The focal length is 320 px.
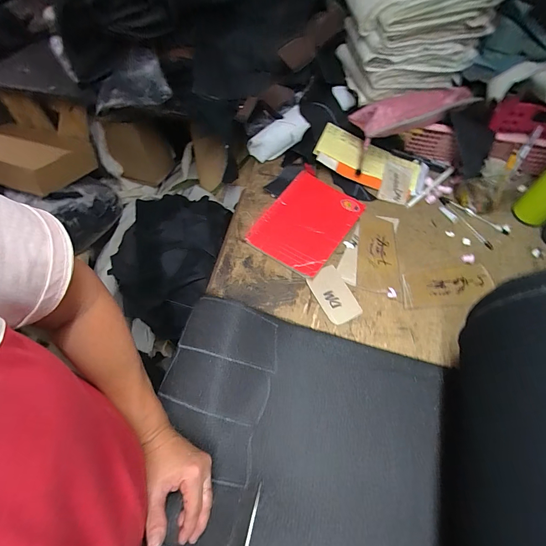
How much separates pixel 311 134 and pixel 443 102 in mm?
244

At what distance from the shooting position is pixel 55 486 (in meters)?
0.20

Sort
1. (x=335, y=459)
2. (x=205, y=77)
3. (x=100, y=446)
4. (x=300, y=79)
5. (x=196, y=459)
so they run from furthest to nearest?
(x=205, y=77) → (x=300, y=79) → (x=335, y=459) → (x=196, y=459) → (x=100, y=446)

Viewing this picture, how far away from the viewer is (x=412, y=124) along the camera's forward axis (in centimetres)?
57.0

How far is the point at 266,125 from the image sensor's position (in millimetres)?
679

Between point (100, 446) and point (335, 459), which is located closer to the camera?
point (100, 446)

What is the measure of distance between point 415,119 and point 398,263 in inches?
10.12

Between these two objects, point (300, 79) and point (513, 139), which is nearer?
point (513, 139)

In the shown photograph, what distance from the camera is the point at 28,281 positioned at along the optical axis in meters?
0.24

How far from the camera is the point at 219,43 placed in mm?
675

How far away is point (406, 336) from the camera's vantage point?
0.48 metres

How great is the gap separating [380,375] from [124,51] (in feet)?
2.77

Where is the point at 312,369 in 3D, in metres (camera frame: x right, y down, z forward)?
(0.058, 0.142, 0.458)

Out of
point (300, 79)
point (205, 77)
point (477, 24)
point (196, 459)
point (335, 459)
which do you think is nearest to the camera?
point (196, 459)

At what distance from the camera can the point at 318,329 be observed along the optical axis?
1.618 ft

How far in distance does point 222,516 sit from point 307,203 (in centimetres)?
49.8

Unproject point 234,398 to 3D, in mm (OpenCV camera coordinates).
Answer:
(-53, 172, 432)

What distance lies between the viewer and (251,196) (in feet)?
2.06

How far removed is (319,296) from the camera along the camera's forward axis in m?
0.52

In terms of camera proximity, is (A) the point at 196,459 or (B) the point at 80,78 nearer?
(A) the point at 196,459

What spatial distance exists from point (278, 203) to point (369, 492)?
1.562 feet

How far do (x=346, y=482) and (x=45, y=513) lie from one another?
326mm

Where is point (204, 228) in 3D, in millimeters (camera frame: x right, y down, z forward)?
(-163, -106, 768)
